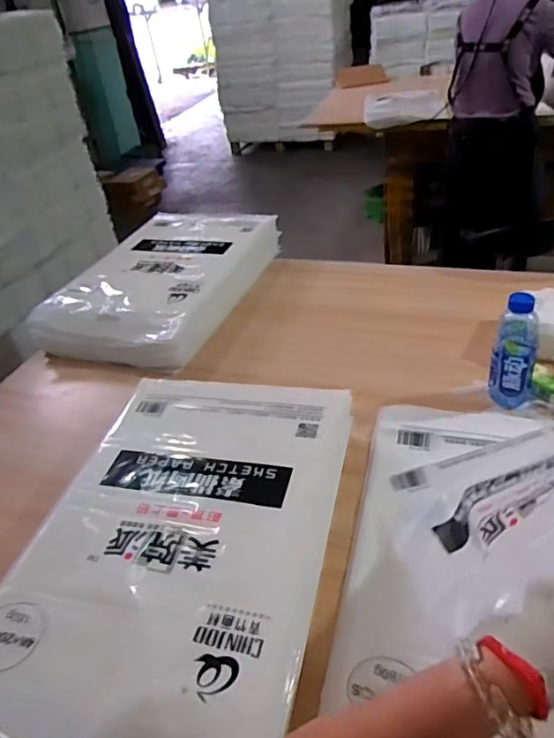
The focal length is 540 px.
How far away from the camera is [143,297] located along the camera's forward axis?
1.21m

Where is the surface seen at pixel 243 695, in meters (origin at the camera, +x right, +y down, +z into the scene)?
(-0.035, 0.332, 0.569)

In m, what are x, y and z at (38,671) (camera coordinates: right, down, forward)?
(-0.257, 0.324, 0.602)

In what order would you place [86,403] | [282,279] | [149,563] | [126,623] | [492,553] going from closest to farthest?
[492,553]
[126,623]
[149,563]
[86,403]
[282,279]

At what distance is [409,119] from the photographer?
7.217 ft

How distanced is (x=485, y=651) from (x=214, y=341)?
908 mm

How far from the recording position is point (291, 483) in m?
0.77

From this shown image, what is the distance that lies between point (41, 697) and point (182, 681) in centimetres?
15.0

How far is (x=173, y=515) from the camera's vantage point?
74.0 cm

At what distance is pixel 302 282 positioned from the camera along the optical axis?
4.226ft

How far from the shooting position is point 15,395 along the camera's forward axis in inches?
44.85

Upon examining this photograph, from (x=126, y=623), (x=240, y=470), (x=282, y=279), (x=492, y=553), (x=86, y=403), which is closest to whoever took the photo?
(x=492, y=553)

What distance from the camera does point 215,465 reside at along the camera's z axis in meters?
0.80

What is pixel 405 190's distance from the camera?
2511 mm

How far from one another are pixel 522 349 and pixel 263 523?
1.636 ft

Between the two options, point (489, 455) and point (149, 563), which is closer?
point (149, 563)

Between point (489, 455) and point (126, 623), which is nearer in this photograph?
point (126, 623)

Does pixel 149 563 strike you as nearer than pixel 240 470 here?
Yes

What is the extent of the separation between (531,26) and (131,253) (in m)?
1.54

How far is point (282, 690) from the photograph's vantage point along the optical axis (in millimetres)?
577

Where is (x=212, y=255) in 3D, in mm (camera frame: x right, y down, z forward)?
(-159, -278, 1323)

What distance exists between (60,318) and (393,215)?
1.89 metres

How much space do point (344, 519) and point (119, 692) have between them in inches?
14.96
